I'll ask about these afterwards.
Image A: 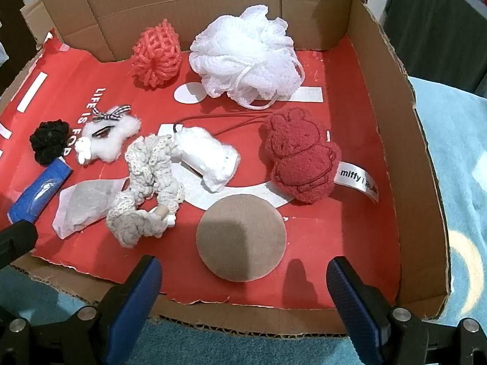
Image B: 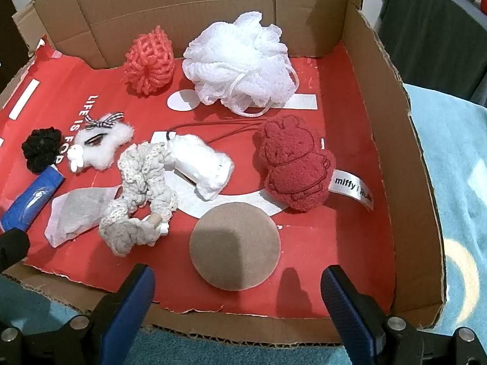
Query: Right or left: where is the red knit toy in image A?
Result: left
